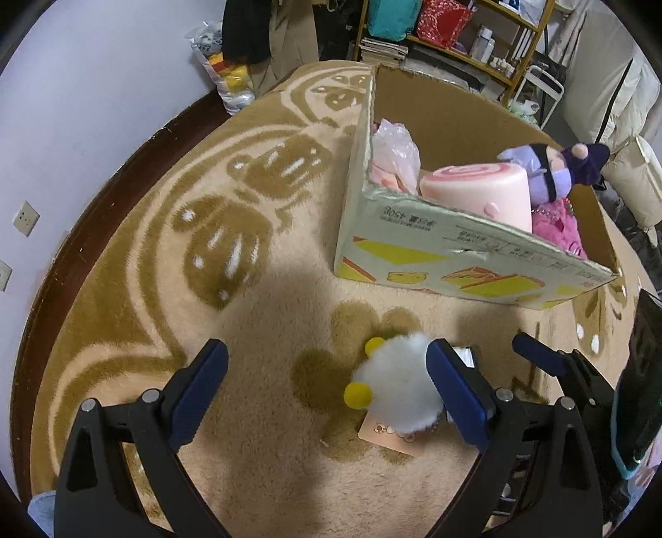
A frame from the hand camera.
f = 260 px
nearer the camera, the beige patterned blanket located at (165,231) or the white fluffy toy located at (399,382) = the white fluffy toy
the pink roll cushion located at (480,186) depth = 12.1 cm
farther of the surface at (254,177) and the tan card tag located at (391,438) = the surface at (254,177)
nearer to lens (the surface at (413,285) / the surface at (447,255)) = the surface at (447,255)
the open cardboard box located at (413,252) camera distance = 13.8 cm
